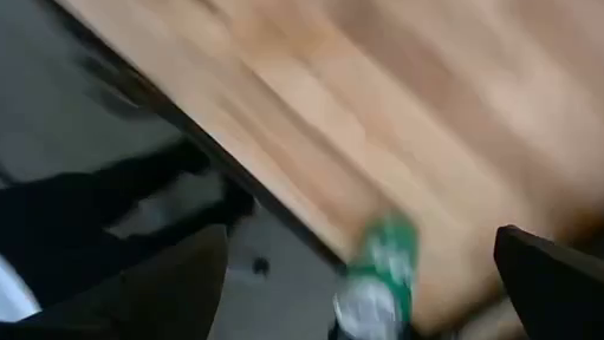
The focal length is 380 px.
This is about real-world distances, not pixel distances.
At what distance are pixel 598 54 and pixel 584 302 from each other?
307 millimetres

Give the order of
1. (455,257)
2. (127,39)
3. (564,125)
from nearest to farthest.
(564,125)
(455,257)
(127,39)

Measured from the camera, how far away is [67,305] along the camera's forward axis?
66mm

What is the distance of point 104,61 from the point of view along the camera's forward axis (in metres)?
0.470

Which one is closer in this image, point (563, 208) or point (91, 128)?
point (563, 208)

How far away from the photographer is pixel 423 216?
1.269 ft

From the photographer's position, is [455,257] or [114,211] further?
[114,211]

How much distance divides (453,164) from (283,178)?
184 mm

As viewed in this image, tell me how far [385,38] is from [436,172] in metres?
0.137

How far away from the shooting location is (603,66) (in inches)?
11.33

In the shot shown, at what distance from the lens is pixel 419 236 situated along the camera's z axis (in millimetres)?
396

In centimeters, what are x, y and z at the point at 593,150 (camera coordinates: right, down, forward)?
(25.3, -1.7, 30.9)

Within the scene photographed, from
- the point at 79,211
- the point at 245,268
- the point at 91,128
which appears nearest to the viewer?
the point at 79,211

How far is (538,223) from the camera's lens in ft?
1.132

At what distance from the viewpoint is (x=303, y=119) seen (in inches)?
15.90

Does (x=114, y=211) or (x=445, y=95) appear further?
(x=114, y=211)

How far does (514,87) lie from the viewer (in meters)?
0.318

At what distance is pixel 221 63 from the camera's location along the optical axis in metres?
0.420

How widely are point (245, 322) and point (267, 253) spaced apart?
368mm

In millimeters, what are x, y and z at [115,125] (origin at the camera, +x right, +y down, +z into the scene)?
(-752, -179, 1617)

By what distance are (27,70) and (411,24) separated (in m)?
1.859

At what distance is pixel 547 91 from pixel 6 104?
7.026ft

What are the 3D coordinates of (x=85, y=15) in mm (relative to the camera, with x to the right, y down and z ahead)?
(-251, -180, 467)
